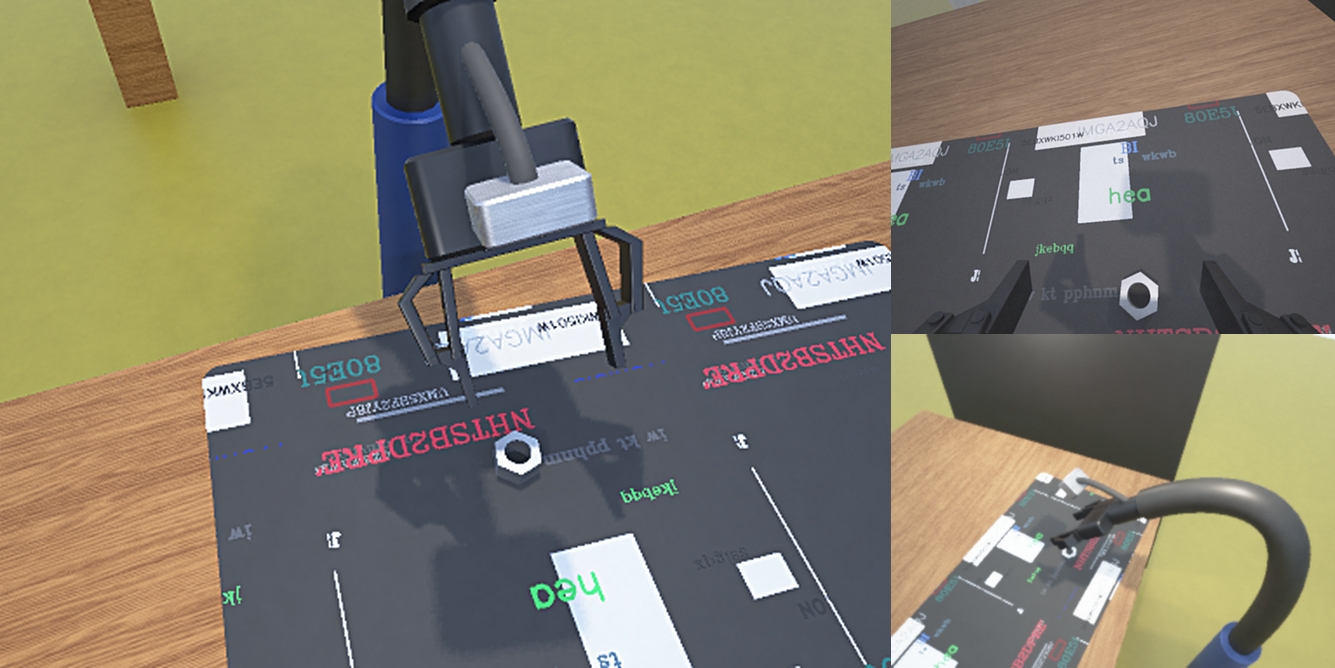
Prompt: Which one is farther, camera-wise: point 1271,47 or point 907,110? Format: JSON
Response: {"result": "point 907,110"}

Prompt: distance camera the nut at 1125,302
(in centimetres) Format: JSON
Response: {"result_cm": 19.5}

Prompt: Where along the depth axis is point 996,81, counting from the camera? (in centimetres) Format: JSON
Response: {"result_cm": 42.0}

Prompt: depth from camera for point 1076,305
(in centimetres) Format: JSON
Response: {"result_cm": 21.5}

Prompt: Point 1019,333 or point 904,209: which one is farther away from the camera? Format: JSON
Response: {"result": "point 904,209"}

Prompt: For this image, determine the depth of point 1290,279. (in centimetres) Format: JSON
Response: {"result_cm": 19.7}

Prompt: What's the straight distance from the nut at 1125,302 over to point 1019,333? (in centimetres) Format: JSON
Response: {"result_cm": 10.8}

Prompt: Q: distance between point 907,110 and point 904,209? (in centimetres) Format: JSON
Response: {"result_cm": 22.2}

